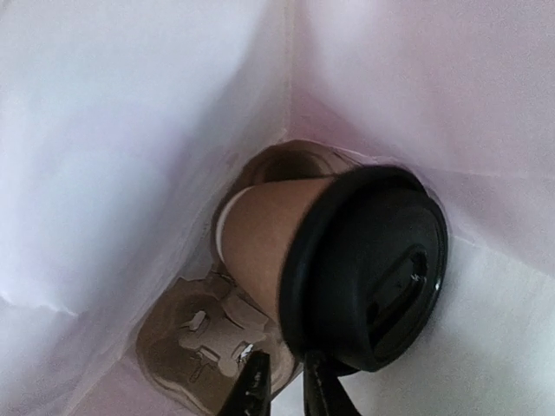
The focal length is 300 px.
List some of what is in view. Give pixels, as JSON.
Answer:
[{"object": "takeout coffee", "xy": [269, 234]}, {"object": "brown cardboard carrier", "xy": [186, 342]}]

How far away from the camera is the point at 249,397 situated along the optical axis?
2.58 inches

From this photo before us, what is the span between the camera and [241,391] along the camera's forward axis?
6.7 centimetres

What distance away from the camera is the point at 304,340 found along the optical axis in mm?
99
